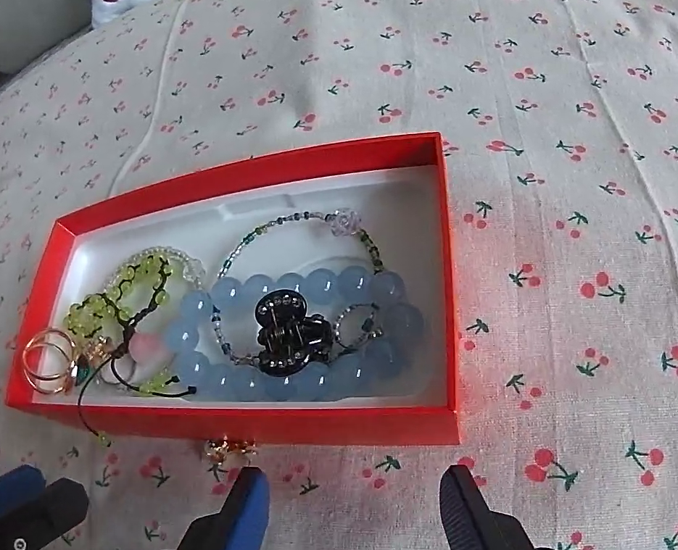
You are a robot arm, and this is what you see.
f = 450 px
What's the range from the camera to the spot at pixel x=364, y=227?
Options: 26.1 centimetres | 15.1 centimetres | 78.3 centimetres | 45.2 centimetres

15.1 centimetres

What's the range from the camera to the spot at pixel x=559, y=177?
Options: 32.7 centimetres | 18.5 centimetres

18.5 centimetres

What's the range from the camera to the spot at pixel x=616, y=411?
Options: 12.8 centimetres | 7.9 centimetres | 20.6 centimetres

12.8 centimetres

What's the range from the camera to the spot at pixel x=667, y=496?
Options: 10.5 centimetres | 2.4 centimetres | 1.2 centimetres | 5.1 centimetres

10.5 centimetres

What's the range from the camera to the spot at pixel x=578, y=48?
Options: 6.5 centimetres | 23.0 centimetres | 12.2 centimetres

23.0 centimetres

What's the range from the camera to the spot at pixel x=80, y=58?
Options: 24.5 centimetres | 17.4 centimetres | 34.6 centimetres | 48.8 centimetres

34.6 centimetres

